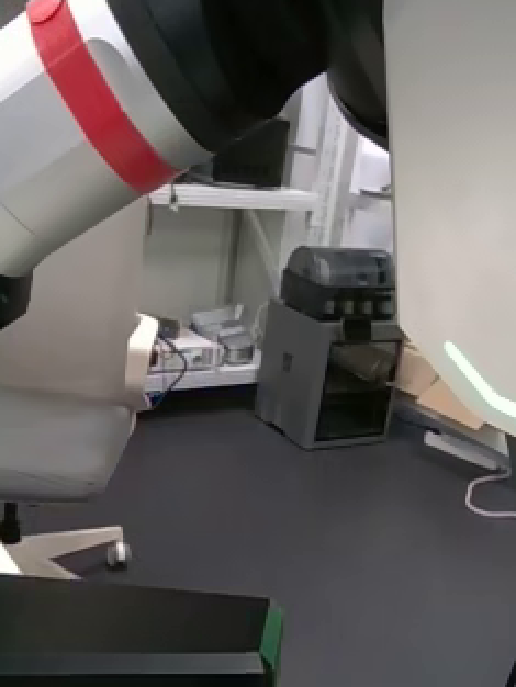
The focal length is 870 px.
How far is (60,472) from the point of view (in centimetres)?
162.7

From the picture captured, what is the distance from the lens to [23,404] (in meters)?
1.905

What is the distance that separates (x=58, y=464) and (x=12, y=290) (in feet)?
4.263

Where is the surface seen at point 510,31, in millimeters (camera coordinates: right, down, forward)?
(51, -62, 185)

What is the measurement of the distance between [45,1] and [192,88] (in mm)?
72

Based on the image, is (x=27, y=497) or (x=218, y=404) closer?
(x=27, y=497)

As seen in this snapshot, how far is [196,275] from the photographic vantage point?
3554mm

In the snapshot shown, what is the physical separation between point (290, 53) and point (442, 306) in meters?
0.160

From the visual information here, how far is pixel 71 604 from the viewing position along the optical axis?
0.128 m

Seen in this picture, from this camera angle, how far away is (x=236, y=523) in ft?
8.709

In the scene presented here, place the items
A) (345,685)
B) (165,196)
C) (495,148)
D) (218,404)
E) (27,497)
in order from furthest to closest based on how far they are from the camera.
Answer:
(218,404) → (165,196) → (345,685) → (27,497) → (495,148)

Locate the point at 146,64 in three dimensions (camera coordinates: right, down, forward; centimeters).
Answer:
(-4.3, -10.5, 34.2)

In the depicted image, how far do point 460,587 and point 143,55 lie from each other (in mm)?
2345

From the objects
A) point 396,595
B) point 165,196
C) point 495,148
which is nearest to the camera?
point 495,148

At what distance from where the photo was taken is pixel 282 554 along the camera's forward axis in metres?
2.506

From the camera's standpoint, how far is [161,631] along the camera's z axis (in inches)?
4.72

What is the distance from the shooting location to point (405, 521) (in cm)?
280.9

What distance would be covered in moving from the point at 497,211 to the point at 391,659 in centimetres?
205.6

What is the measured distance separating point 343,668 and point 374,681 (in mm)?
80

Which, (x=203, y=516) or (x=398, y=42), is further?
(x=203, y=516)

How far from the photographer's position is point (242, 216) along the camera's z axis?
3614 mm

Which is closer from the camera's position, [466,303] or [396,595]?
[466,303]

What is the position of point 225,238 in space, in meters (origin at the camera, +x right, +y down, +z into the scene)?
(-0.136, -0.416, 3.590)
